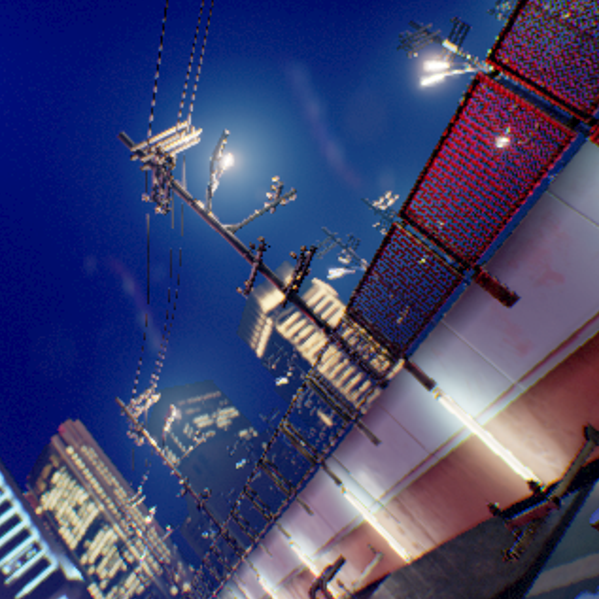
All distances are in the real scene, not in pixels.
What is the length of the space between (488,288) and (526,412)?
6.74 ft

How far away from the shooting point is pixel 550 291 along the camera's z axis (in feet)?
25.3

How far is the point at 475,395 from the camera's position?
9.65 meters

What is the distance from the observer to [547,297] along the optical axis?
25.6 feet

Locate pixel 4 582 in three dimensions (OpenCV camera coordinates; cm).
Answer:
(-3228, 3030, 6573)

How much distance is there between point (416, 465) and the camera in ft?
38.7

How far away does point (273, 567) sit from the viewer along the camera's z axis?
2084cm

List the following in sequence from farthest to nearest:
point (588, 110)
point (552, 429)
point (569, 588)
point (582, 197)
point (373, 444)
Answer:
point (569, 588) → point (373, 444) → point (552, 429) → point (582, 197) → point (588, 110)

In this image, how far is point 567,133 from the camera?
6342 millimetres

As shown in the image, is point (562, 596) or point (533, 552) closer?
point (533, 552)

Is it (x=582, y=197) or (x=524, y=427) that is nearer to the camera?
(x=582, y=197)

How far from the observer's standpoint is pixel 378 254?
9155 millimetres

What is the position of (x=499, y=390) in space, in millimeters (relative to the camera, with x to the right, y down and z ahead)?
(2735, 1194, 9236)

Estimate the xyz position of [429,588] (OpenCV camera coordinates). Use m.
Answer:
(2.83, 6.51, 15.43)

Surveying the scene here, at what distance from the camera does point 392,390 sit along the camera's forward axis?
1100 cm

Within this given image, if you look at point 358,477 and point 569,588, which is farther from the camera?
point 569,588

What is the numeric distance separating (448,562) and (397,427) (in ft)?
20.0

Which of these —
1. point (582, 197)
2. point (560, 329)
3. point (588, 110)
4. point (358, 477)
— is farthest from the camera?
point (358, 477)

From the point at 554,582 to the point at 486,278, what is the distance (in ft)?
113

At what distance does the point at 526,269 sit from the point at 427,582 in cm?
1032

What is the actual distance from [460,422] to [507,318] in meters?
2.49

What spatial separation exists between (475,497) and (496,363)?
10.6 ft

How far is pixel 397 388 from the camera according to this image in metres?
10.9
